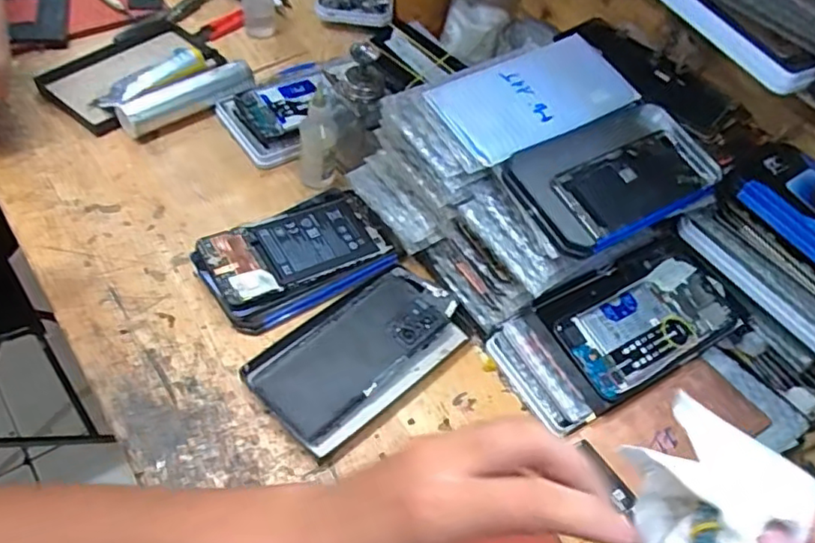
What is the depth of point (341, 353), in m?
0.49
